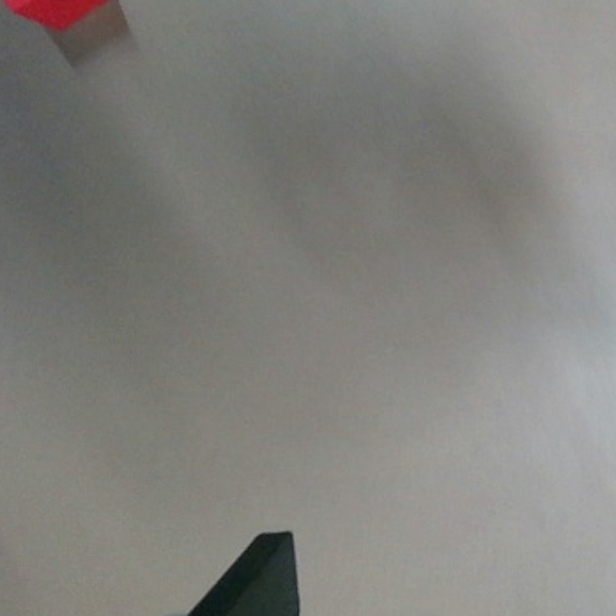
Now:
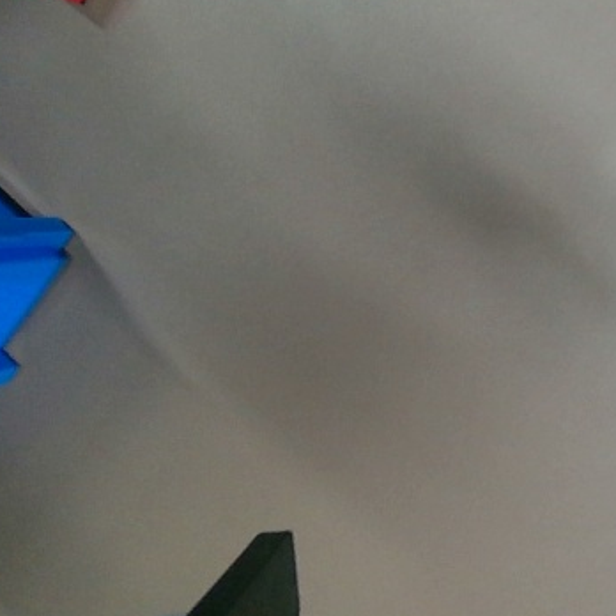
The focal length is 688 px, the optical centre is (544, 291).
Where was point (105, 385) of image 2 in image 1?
out of view
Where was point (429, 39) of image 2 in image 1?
[487, 272]
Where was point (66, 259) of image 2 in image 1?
out of view
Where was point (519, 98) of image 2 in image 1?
[564, 383]
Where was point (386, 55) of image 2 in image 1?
[428, 267]
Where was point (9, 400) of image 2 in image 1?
out of view
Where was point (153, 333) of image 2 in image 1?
out of view
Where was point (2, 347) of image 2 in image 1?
out of view
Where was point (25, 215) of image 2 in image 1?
out of view
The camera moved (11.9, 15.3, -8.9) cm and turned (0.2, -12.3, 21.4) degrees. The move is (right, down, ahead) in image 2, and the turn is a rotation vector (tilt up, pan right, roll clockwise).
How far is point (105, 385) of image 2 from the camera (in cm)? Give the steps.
Same point in image 1: out of view, so can't triangulate
Depth: about 51.1 cm
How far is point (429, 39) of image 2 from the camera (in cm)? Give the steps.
Same point in image 1: (487, 272)
Lens distortion: small
Without the rotation = (487, 272) rotated by (-0.2, 12.3, -21.4) degrees = (629, 269)
Shift in y = 269 - 39 = 230 px
Pixels from centre = 269 - 291 = -22 px
Depth = (focal length * move down - pixels from centre * move ahead) / shift = (688 * 15.3 - (-22) * (-8.9)) / 230 = (10526.4 - 195.8) / 230 = 10330.6 / 230 = 44.9 cm
